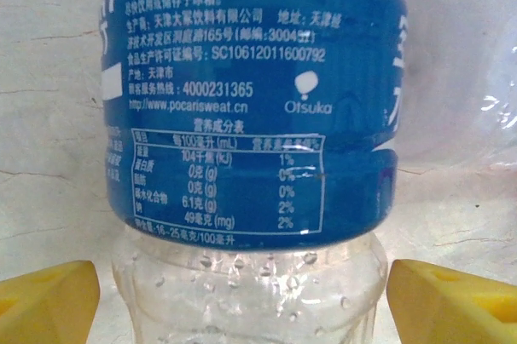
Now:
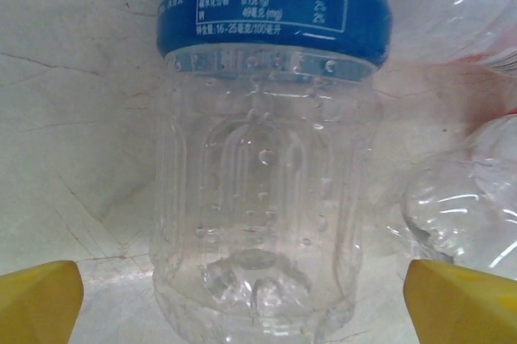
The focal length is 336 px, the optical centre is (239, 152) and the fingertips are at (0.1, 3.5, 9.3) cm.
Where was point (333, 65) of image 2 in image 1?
[313, 258]
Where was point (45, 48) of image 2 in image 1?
[6, 155]
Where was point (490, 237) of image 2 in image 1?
out of view
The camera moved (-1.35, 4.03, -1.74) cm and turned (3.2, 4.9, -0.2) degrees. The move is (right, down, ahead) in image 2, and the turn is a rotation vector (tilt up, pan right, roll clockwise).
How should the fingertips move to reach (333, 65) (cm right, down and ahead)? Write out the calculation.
Same point in image 1: (313, 258)
Lens distortion: small
Without the rotation = (313, 258) rotated by (-3.2, -4.9, 0.2) degrees = (284, 277)
Shift in y = 277 - 65 = 212 px
Pixels from centre = 277 - 152 = 125 px
Depth = (focal length * move down - pixels from centre * move ahead) / shift = (336 * 4.03 - 125 * (-1.74)) / 212 = (1354.08 - (-217.5)) / 212 = 1571.58 / 212 = 7.4 cm
Right of the camera = (x - centre x) * depth / focal length = (333 - 239) * 7.4 / 336 = 2.1 cm
Down from the camera = (y - centre y) * depth / focal length = (65 - 152) * 7.4 / 336 = -1.9 cm
Offset = (right, down, depth) - fingertips = (2.1, -1.9, 7.4) - (0.1, 3.5, 9.3) = (2.0, -5.4, -1.9) cm
Between the fingers? no
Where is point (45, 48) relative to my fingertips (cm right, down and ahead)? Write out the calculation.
Same point in image 1: (6, 155)
Lens distortion: small
Without the rotation = (6, 155) rotated by (-3.2, -4.9, 0.2) degrees = (-40, 174)
Shift in y = 174 - 48 = 126 px
Pixels from centre = 174 - 152 = 22 px
Depth = (focal length * move down - pixels from centre * move ahead) / shift = (336 * 4.03 - 22 * (-1.74)) / 126 = (1354.08 - (-38.28)) / 126 = 1392.36 / 126 = 11.1 cm
Right of the camera = (x - centre x) * depth / focal length = (45 - 239) * 11.1 / 336 = -6.4 cm
Down from the camera = (y - centre y) * depth / focal length = (48 - 152) * 11.1 / 336 = -3.4 cm
Offset = (right, down, depth) - fingertips = (-6.4, -3.4, 11.1) - (0.1, 3.5, 9.3) = (-6.5, -6.9, 1.8) cm
Between the fingers? no
